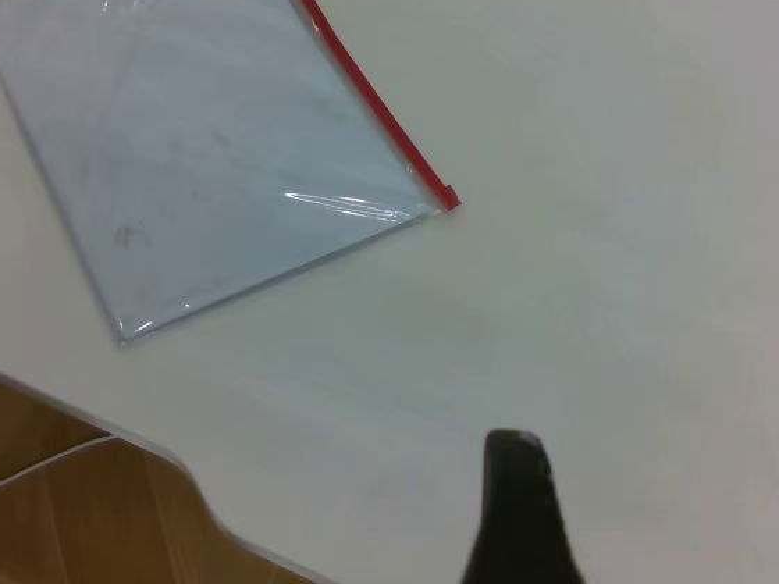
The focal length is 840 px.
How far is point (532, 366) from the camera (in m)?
0.516
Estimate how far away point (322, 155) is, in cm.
58.8
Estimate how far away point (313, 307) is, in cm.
52.5
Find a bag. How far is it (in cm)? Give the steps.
Location: (196, 127)
Endpoints: (43, 174), (346, 50)
Apparent size = sqrt((346 - 43)**2 + (174 - 50)**2) = 327 px
Real size ~ 23.4 cm
Depth = focal length * real size / apparent size = 840 * 23.4 / 327 = 60.1 cm
